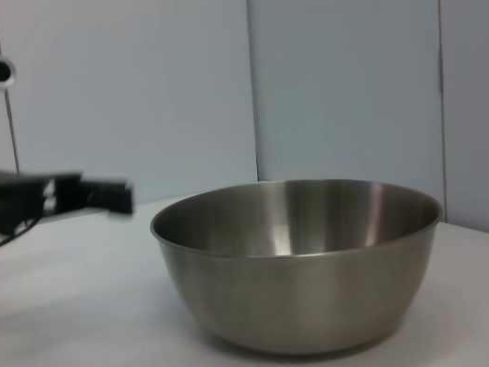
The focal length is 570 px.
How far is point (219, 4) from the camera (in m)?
0.965
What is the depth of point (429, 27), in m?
0.664
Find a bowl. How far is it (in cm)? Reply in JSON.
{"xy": [298, 267], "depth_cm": 34.7}
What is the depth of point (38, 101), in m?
0.856
